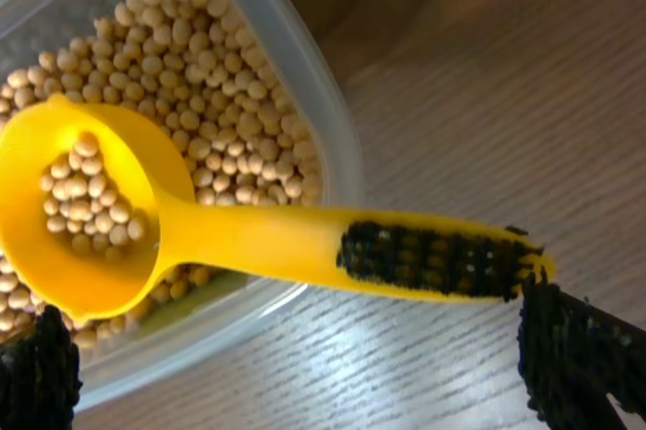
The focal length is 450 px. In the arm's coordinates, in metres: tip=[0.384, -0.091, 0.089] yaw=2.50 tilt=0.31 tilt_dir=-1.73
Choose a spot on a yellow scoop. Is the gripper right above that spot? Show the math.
Yellow scoop: at (448, 263)
Going straight down, the gripper lands at: (297, 287)
Error right in the picture ≈ 0.037 m
Error up in the picture ≈ 0.012 m
Picture right, in the arm's axes = (cos(yaw), sin(yaw)) = (cos(2.50), sin(2.50)) = (-0.801, 0.598)
Picture up, in the arm's axes = (-sin(yaw), cos(yaw)) = (-0.598, -0.801)
Move = error right · picture right + error up · picture up = 0.037 · (-0.801, 0.598) + 0.012 · (-0.598, -0.801) = (-0.037, 0.013) m
Target = tip + move = (0.384, -0.091) + (-0.037, 0.013) = (0.347, -0.078) m
Distance to move = √((-0.037)² + 0.013²) = 0.039 m
Lined up (within 0.02 m)? 0.039 ≥ 0.02, so no
